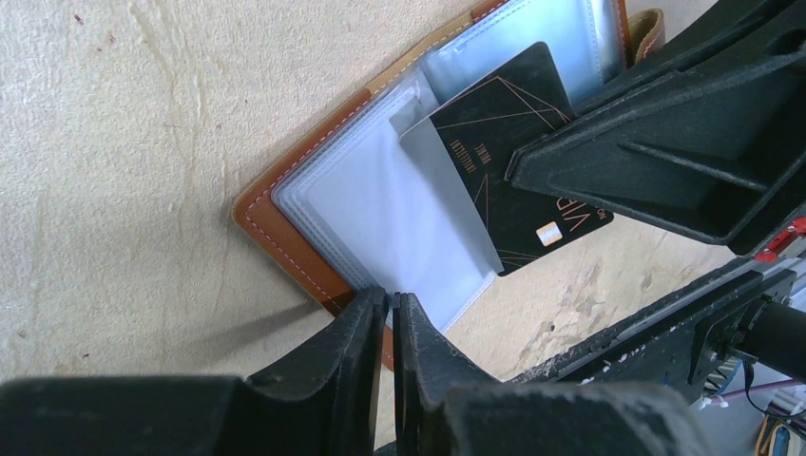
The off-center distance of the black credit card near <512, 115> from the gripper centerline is 4 cm to the right.
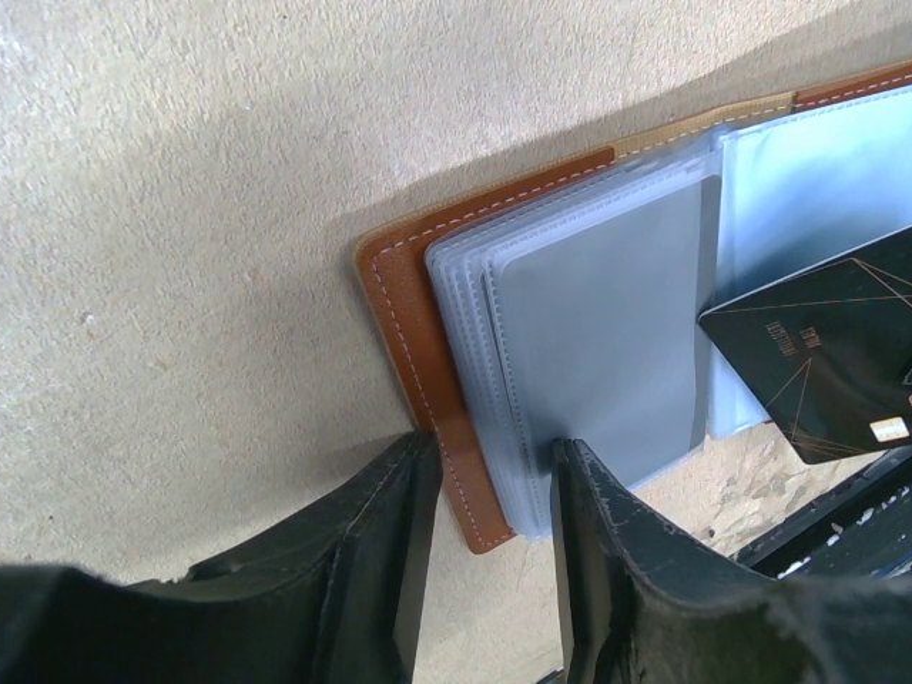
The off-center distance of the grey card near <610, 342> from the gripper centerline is 3 cm to the right.
